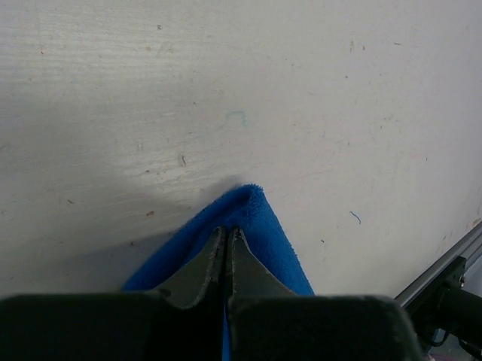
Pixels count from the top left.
What distance is the small blue pen stroke at (242, 113) from the robot's fingertips?
A. 3.5 cm
B. 10.9 cm
C. 19.1 cm
D. 6.2 cm
D

